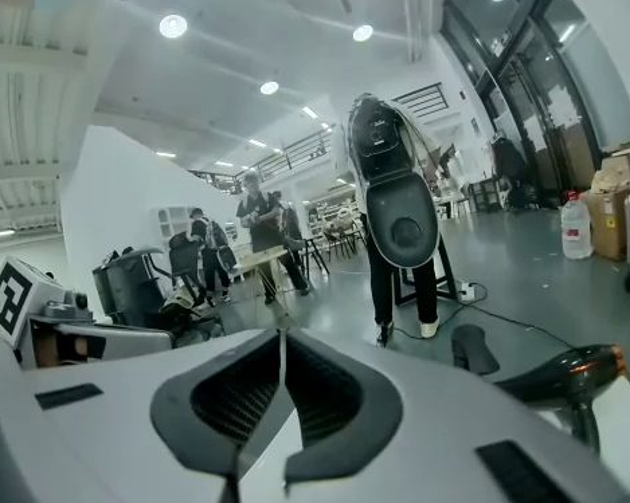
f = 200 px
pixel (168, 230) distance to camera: 329.0cm
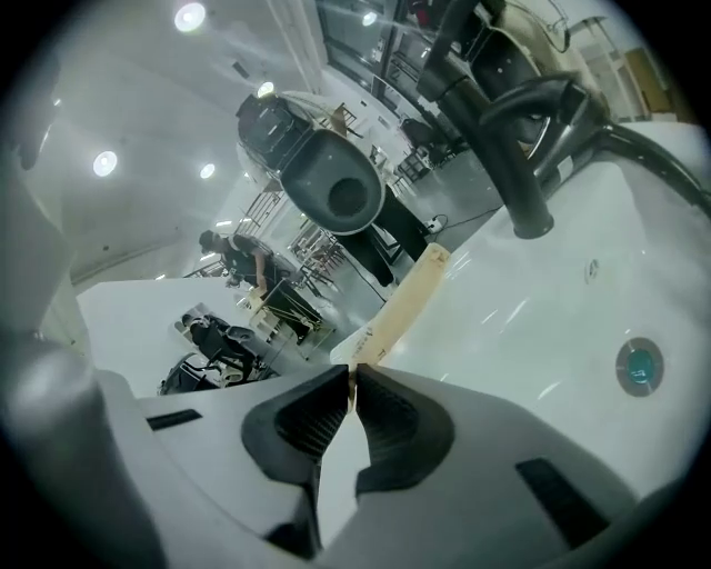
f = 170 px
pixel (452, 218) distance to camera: 131.2cm
